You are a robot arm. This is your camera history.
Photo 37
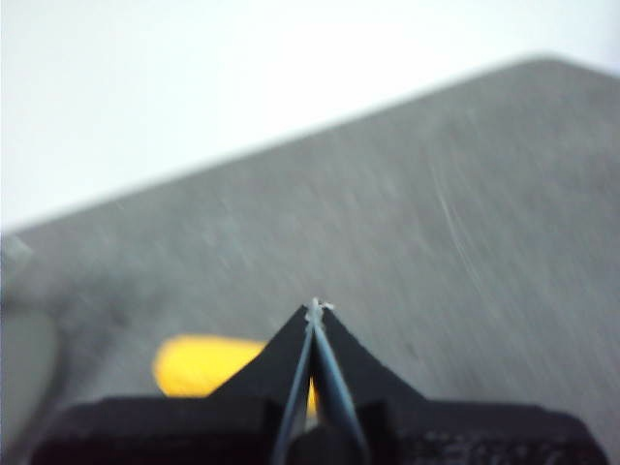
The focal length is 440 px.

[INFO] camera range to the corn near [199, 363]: 12 inches
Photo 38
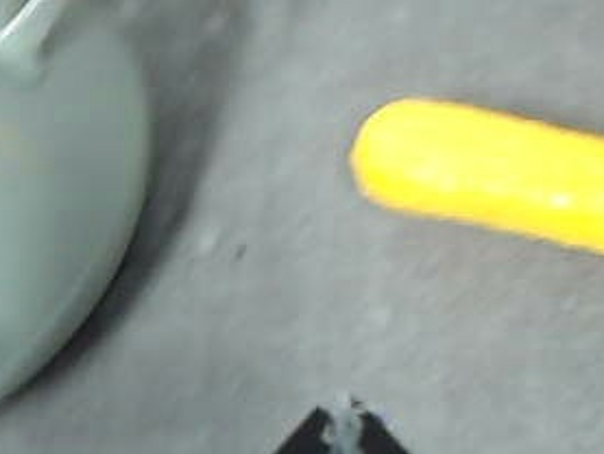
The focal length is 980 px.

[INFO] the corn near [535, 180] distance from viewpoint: 13 inches
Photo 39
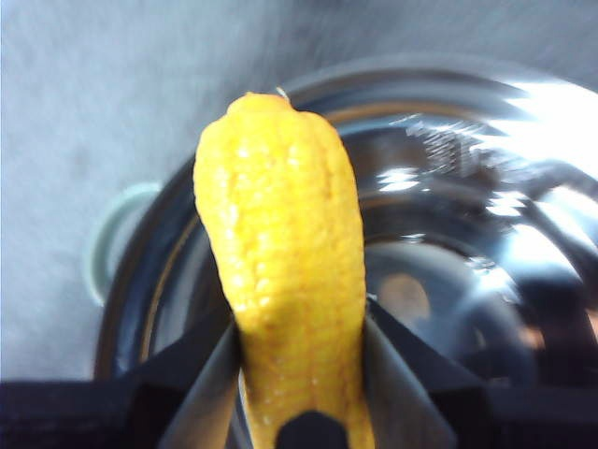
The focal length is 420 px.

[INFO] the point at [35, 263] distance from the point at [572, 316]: 16 inches
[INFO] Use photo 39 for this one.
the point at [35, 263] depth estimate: 15 inches
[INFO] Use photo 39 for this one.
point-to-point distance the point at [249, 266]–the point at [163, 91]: 13 inches
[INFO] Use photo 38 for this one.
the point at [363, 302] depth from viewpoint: 15 inches
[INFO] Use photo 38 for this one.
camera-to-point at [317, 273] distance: 16 inches
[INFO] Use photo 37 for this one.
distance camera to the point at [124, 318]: 18 inches
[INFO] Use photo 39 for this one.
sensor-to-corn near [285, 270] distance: 4 inches
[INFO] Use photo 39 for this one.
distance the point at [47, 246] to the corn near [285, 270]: 14 inches
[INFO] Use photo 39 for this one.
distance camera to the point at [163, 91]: 15 inches
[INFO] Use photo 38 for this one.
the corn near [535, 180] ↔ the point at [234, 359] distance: 6 inches
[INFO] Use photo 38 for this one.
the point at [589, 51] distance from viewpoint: 15 inches
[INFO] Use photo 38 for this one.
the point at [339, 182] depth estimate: 16 inches
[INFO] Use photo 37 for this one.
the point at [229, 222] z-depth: 22 inches
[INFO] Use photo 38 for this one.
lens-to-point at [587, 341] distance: 13 inches
